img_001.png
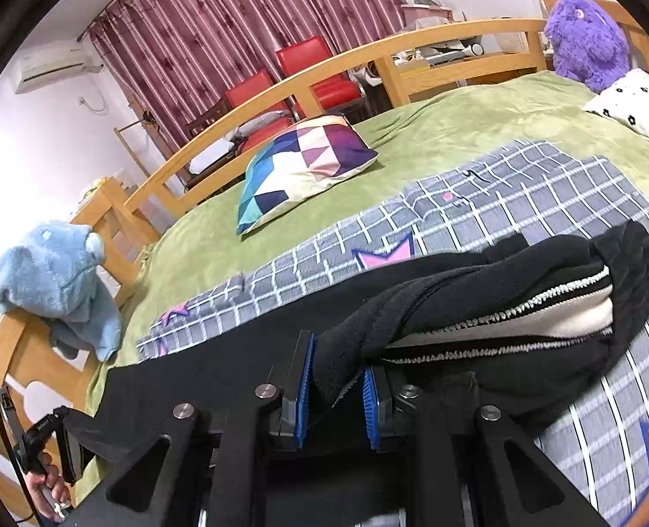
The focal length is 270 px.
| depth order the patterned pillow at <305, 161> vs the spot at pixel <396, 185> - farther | patterned pillow at <305, 161> |
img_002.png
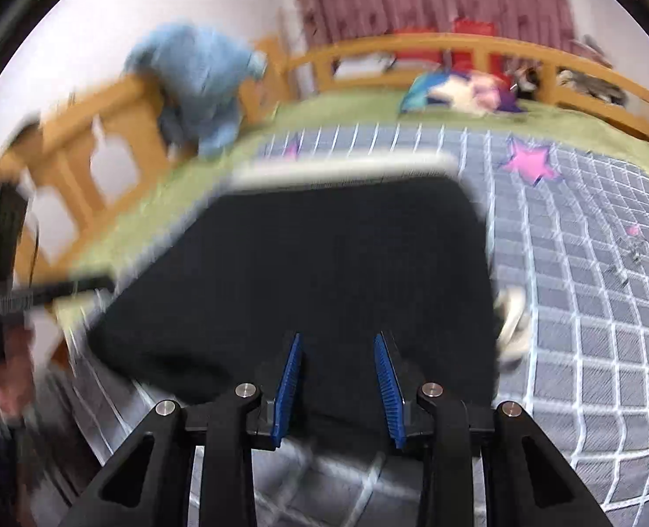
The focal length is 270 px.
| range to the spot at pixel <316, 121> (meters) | 0.750 |
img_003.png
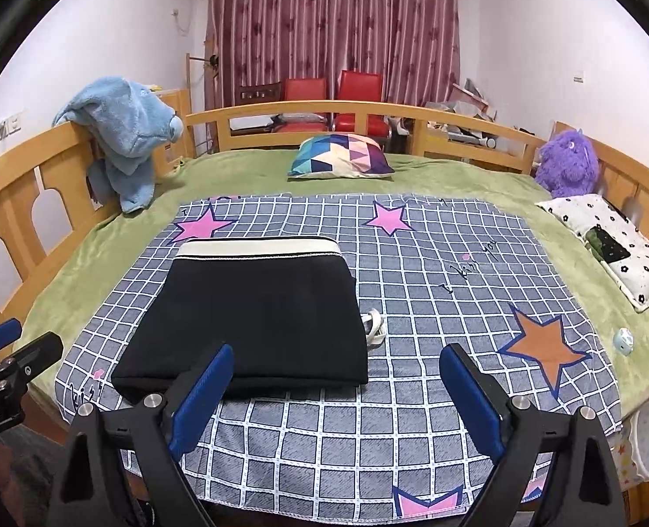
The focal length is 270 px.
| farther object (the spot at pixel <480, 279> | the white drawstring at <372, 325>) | spot at pixel <480, 279> |
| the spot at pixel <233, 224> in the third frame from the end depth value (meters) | 0.703 |
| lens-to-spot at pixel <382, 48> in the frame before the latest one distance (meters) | 0.771 |
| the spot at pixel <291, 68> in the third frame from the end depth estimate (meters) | 1.532 |
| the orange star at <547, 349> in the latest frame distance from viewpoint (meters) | 0.311 |
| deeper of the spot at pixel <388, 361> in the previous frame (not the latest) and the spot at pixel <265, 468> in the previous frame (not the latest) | spot at pixel <265, 468> in the previous frame (not the latest) |
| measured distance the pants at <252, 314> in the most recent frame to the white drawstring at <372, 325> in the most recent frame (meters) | 0.160 |
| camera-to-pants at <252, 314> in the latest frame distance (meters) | 0.340 |
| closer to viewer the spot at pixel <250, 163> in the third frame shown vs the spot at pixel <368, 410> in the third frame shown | spot at pixel <368, 410> in the third frame shown |
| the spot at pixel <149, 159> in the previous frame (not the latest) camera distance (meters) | 0.646 |
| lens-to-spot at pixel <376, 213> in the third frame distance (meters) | 0.652 |
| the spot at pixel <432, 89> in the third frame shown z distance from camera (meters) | 2.022 |
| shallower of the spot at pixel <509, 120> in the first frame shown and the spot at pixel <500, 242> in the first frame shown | spot at pixel <500, 242> in the first frame shown |
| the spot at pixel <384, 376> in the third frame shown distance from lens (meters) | 0.314 |
